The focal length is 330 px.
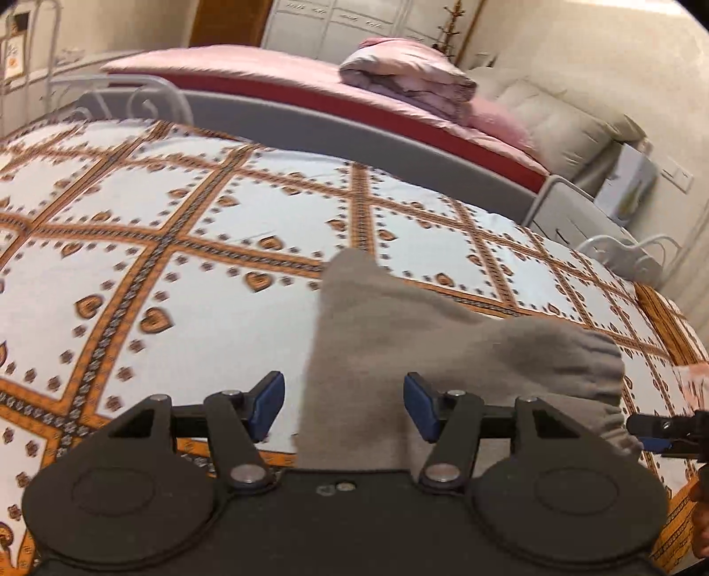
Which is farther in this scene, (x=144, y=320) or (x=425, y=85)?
(x=425, y=85)

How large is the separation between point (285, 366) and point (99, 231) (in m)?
0.25

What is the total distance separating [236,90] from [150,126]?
1.901ft

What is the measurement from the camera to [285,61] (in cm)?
134.4

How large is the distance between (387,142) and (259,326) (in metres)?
0.97

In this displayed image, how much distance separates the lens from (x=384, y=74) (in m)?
1.06

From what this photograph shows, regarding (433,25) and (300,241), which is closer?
(300,241)

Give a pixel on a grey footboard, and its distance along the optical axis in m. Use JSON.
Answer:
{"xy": [354, 133], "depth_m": 1.002}

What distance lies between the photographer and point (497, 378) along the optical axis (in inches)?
8.18

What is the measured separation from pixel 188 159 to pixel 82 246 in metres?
0.24

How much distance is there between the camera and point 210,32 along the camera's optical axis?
272.5 cm

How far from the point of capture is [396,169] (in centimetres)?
109.0

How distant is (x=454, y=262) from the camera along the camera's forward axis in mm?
423

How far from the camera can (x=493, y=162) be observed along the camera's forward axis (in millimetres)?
1129

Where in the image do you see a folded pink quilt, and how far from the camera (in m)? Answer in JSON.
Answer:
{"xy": [407, 75], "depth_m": 1.051}

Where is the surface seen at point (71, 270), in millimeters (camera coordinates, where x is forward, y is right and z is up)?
(223, -252, 29)

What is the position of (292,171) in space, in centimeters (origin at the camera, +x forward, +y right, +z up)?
(48.7, -8.5, 20.4)

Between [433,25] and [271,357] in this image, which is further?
[433,25]

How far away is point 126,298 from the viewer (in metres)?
0.23
